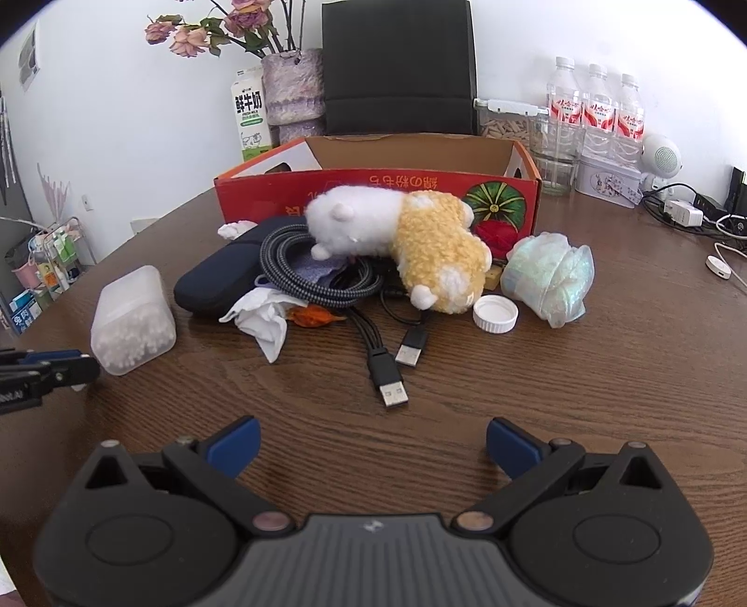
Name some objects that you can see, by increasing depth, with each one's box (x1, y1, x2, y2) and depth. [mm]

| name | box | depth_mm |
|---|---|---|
| black USB cable | [347, 307, 408, 409] | 189 |
| iridescent plastic wrapper | [500, 233, 594, 328] | 191 |
| plush toy | [306, 186, 492, 314] | 198 |
| clear plastic cotton-swab box | [91, 266, 176, 375] | 200 |
| black USB cable | [380, 287, 428, 367] | 207 |
| white crumpled tissue | [219, 287, 308, 363] | 216 |
| white bottle cap | [473, 295, 518, 334] | 219 |
| orange wrapper | [287, 304, 346, 328] | 227 |
| red cardboard box | [215, 134, 541, 258] | 252 |
| white crumpled tissue | [218, 220, 257, 240] | 323 |
| clear plastic water bottle | [582, 64, 615, 133] | 394 |
| clear plastic water bottle | [547, 56, 582, 124] | 405 |
| purple flower vase | [262, 49, 325, 143] | 483 |
| white milk carton | [232, 66, 272, 161] | 541 |

